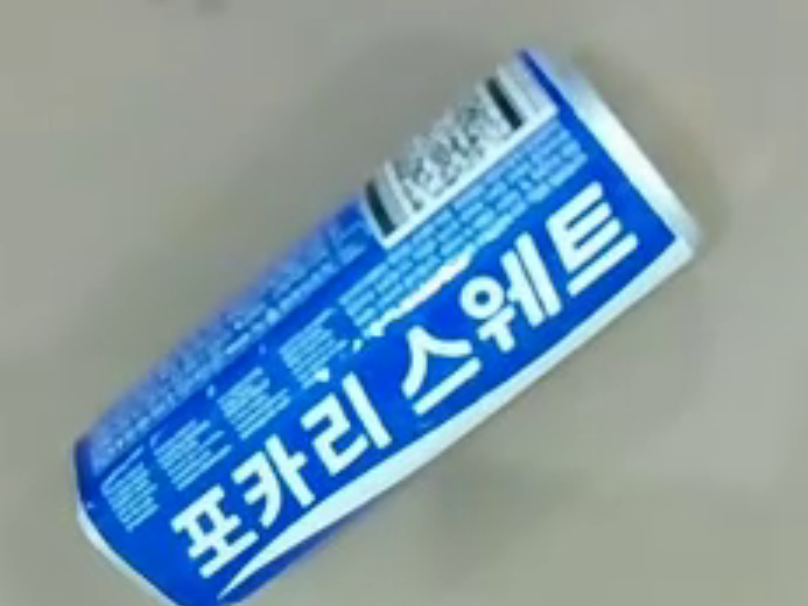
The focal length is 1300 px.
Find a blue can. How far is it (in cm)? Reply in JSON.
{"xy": [519, 225], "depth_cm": 23.0}
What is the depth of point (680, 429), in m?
0.271
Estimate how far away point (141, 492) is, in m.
0.261
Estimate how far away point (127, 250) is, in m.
0.306
